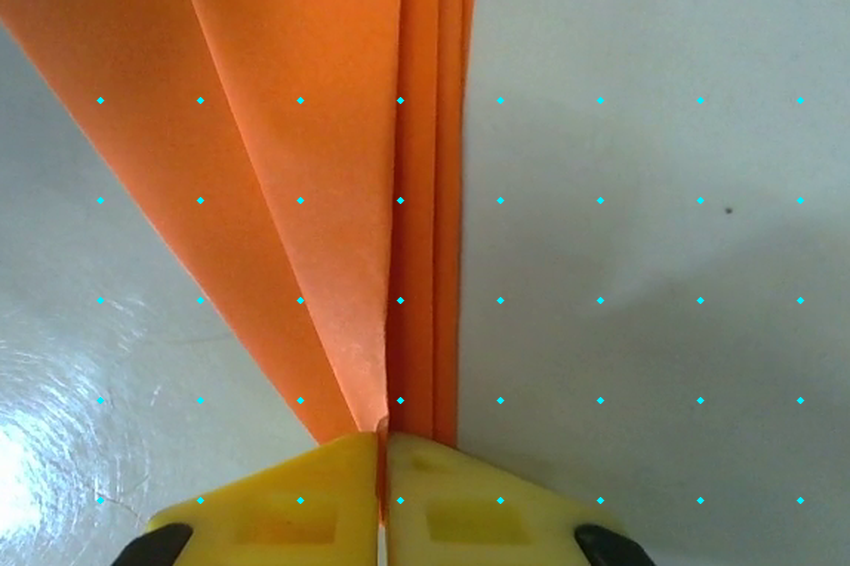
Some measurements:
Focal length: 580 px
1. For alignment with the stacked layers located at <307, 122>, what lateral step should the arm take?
left by 1.1 cm
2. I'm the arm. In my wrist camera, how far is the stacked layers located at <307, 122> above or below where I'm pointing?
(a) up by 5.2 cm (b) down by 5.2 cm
(a)
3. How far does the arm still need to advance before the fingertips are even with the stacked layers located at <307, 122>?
1.2 cm
